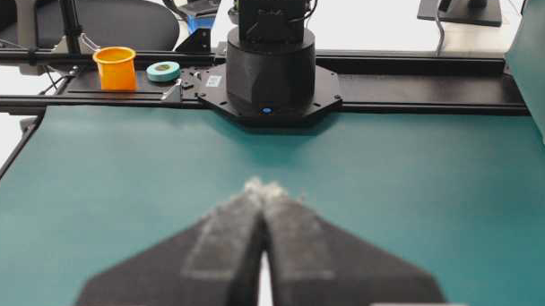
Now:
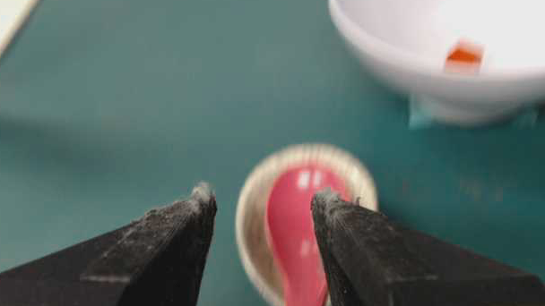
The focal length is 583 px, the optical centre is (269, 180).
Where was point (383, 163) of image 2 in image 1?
out of view
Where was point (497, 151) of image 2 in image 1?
out of view
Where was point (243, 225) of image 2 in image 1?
out of view
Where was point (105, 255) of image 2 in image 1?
on the gripper
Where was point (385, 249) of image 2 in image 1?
on the gripper
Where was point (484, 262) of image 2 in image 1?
on the gripper
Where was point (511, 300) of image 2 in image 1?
on the gripper
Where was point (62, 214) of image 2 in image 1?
out of view
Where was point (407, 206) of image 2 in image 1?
out of view
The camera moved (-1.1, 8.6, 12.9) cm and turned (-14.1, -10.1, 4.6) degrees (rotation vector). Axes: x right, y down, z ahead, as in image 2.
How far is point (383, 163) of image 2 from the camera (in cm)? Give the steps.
Match in image 1: out of view, so can't triangulate
Estimated depth ≈ 30.7 cm
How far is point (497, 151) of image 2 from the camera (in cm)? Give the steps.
Match in image 1: out of view, so can't triangulate
Estimated depth ≈ 30.1 cm
